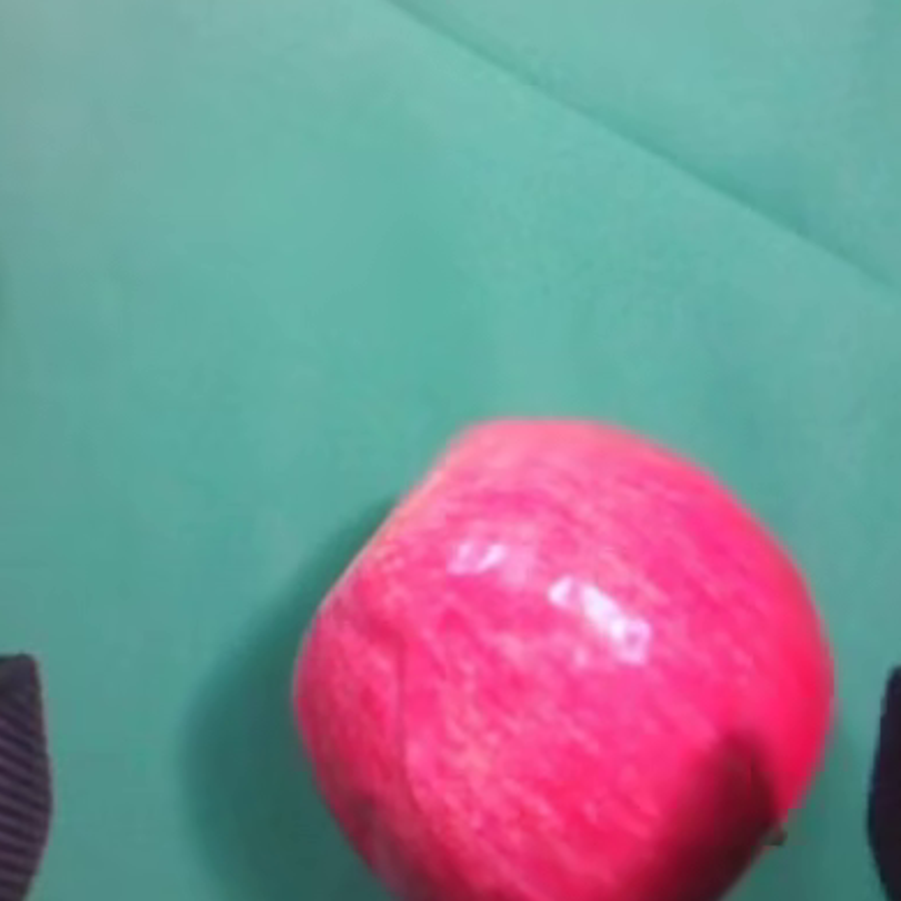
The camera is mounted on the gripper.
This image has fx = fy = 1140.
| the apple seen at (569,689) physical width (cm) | 7 |
